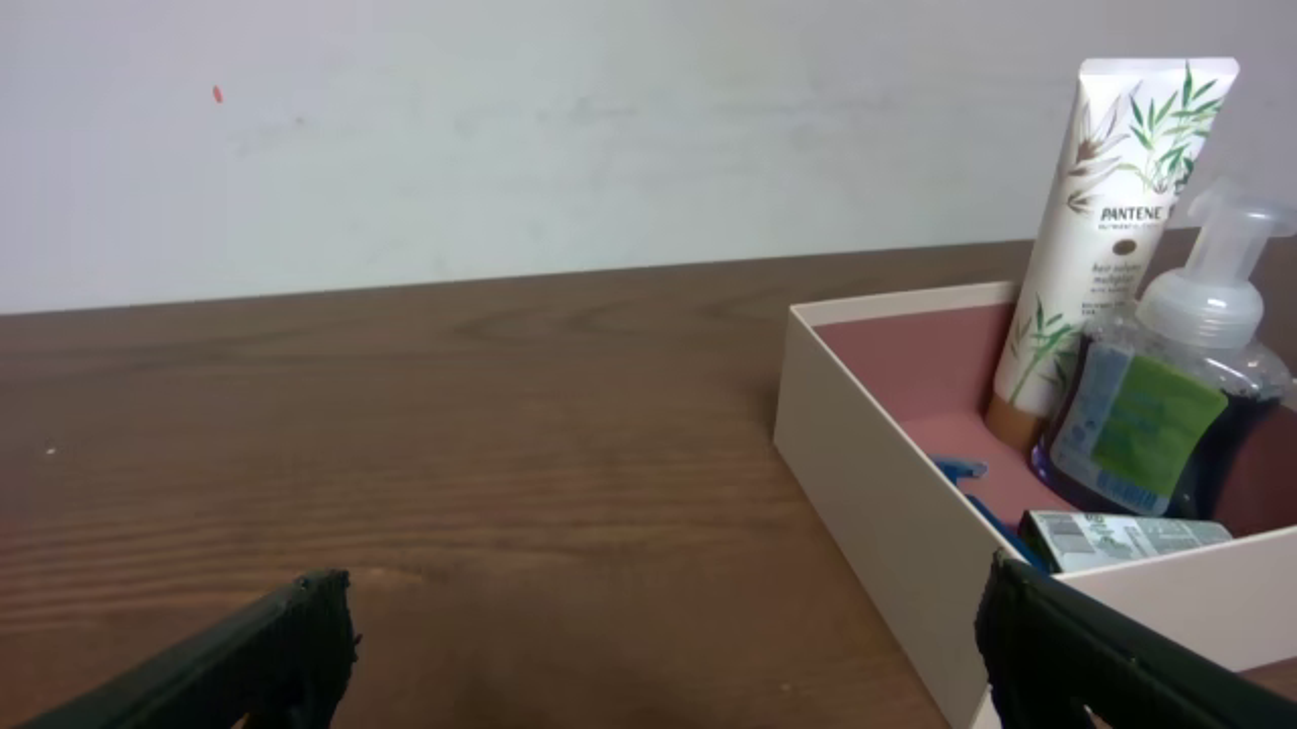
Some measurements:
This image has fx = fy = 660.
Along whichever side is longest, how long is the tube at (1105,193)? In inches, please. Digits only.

8.1

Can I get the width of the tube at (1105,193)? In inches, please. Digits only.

2.3

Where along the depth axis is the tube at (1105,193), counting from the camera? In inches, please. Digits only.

12.4

